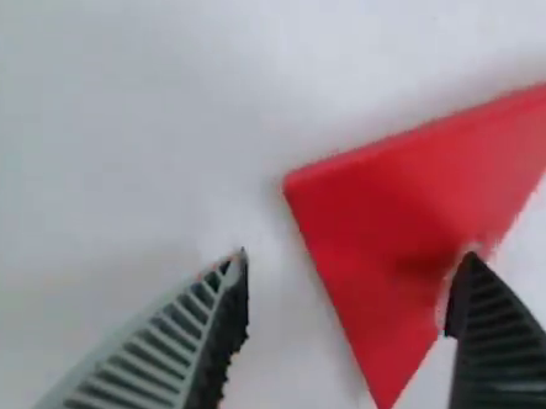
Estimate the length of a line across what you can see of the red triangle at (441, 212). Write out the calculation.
True size ~ 4.1 cm
Edge pixels: (350, 152), (493, 246)
Apparent size = sqrt((493 - 350)**2 + (246 - 152)**2) = 171 px
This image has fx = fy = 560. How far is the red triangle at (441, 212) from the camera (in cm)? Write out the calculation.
Distance from the camera = focal length * true size / apparent size = 560 * 4.1 / 171 = 13.4 cm
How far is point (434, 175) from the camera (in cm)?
12.0
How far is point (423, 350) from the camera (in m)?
0.142
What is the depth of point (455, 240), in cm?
12.8
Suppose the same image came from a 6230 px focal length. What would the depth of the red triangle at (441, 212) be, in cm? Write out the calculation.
Distance from the camera = focal length * true size / apparent size = 6230 * 4.1 / 171 = 149.4 cm
